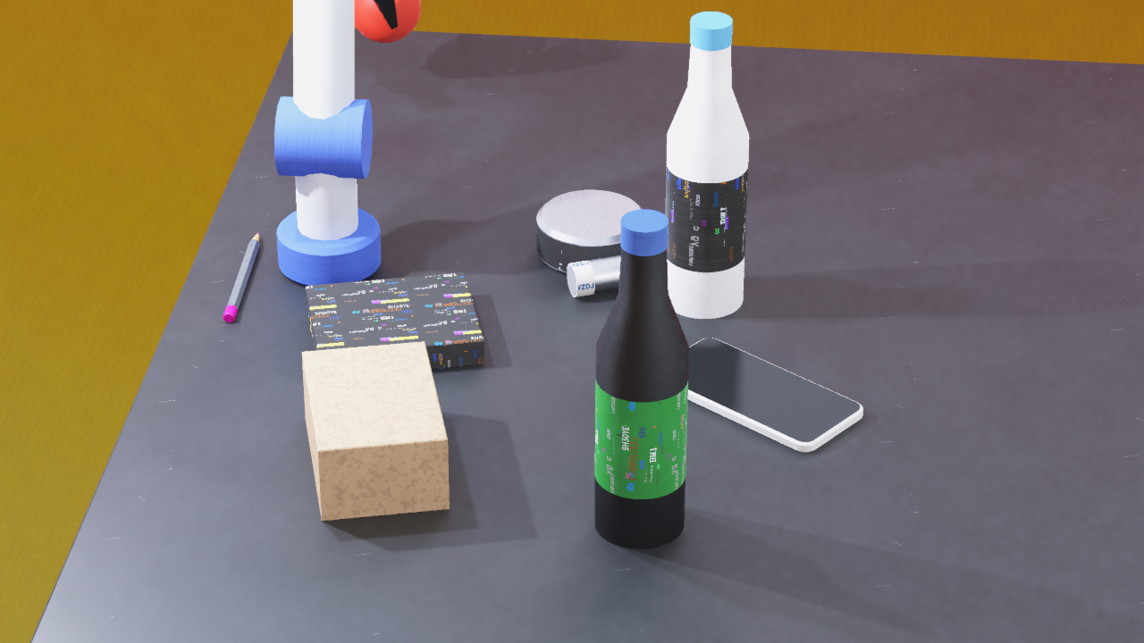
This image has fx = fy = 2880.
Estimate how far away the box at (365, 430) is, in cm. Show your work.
Physical size ~ 9.0 cm
Endpoints: (309, 436), (443, 424)
Apparent size = sqrt((443 - 309)**2 + (436 - 424)**2) = 135 px
Distance from the camera = focal length * physical size / apparent size = 2880 * 9.0 / 135 = 192.0 cm
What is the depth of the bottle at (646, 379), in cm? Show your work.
Physical size ~ 5.9 cm
Endpoints: (595, 378), (687, 380)
Apparent size = sqrt((687 - 595)**2 + (380 - 378)**2) = 92 px
Distance from the camera = focal length * physical size / apparent size = 2880 * 5.9 / 92 = 184.7 cm
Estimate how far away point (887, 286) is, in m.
2.190
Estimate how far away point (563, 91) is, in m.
2.473
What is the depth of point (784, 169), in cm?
235.2
